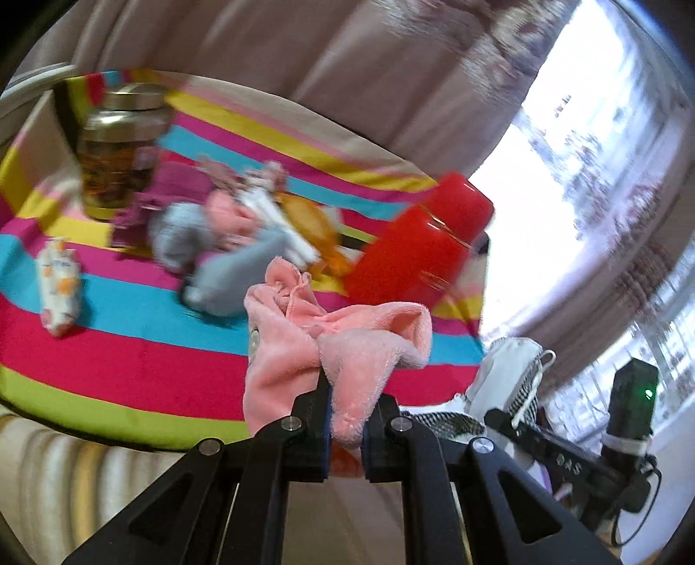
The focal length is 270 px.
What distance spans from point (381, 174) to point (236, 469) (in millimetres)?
712

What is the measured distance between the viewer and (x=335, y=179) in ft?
2.02

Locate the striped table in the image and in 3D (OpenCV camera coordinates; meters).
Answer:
(130, 361), at (-0.185, 0.055, 0.174)

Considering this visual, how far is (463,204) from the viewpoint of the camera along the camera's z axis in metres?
0.27

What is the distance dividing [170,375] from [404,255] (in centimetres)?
27.7

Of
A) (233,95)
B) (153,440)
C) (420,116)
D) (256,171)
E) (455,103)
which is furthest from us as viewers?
(420,116)

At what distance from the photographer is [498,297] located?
4.079ft

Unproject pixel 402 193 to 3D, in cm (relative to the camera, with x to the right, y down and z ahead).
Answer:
(15.8, -28.3, 67.1)

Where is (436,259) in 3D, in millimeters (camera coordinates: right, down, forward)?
(108, -45, 295)

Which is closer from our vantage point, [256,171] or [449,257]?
[449,257]

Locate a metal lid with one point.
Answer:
[134, 98]

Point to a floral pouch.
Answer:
(58,286)

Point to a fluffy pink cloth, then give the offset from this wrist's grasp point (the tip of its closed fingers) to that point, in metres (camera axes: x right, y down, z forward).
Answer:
(342, 343), offset (0.000, -0.016, -0.021)

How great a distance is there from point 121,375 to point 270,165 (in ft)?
1.12

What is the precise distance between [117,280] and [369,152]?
612 mm

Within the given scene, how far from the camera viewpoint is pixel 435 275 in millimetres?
305

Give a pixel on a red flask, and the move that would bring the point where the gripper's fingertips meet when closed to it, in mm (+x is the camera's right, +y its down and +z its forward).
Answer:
[416,248], offset (84, -92, 168)

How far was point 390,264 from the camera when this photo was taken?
0.32 metres

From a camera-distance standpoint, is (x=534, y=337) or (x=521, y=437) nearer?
(x=521, y=437)

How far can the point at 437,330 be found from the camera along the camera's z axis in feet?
1.48

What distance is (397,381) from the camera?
32.3 cm

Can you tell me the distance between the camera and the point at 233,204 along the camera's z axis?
11.74 inches
